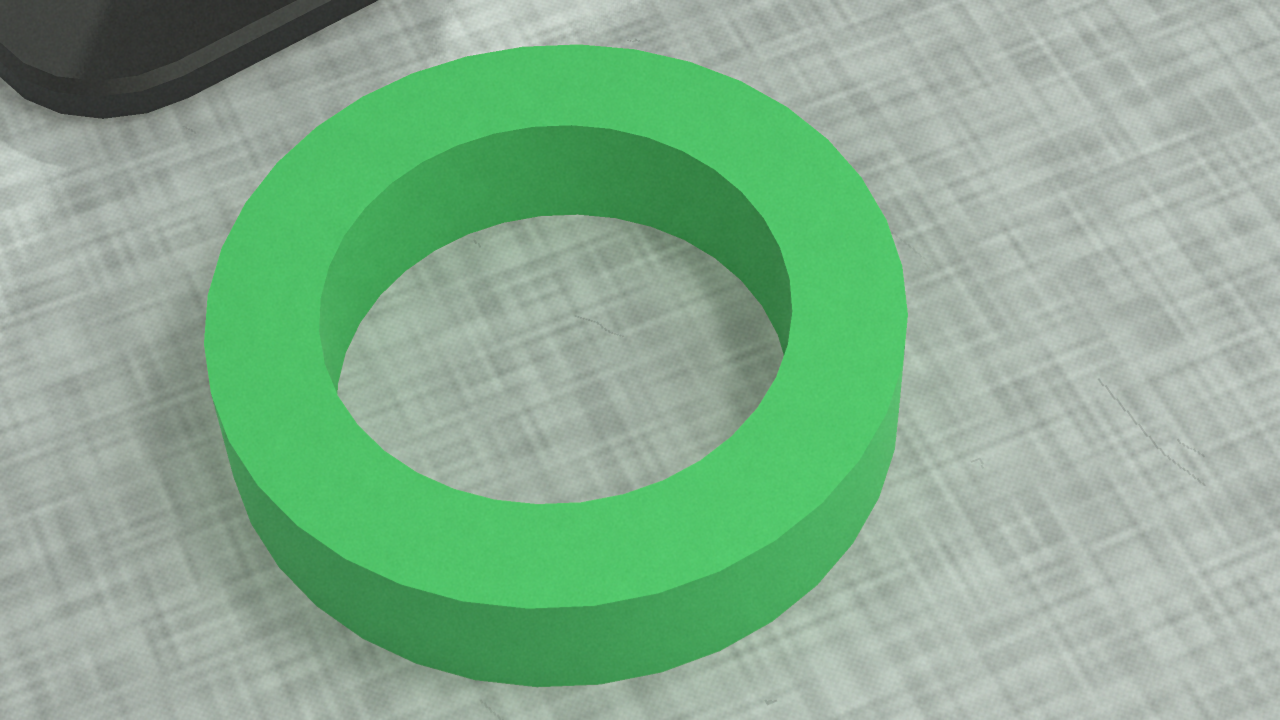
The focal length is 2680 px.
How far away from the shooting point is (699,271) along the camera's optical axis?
18.28 inches

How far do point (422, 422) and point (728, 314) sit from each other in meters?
0.056

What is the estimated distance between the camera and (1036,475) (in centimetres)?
43.8

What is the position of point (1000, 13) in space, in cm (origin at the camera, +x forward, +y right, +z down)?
(49.8, 6.7, -6.4)

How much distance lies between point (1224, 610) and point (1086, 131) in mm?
100

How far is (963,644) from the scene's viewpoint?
1.377 ft

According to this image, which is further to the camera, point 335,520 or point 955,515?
point 955,515

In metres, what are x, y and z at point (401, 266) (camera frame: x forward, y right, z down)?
(0.464, -0.041, -0.016)

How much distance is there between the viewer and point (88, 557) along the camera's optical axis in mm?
433

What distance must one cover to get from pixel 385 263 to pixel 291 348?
37 mm

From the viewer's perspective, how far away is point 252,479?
0.414m

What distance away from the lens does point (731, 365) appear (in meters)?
0.452

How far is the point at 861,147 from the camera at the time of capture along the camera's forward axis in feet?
1.574

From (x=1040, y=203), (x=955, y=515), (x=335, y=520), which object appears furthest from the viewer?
(x=1040, y=203)

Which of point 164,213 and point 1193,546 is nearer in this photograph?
point 1193,546

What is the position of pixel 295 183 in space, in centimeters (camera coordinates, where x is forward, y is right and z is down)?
(44.7, -5.7, -2.9)

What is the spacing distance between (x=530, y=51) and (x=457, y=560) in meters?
0.103

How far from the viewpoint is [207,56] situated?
485 mm

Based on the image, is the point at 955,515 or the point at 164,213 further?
the point at 164,213

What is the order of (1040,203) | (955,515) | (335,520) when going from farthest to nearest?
(1040,203) > (955,515) > (335,520)

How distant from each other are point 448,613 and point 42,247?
0.385 ft

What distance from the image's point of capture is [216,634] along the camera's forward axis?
424 millimetres

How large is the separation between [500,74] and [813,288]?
0.070 meters
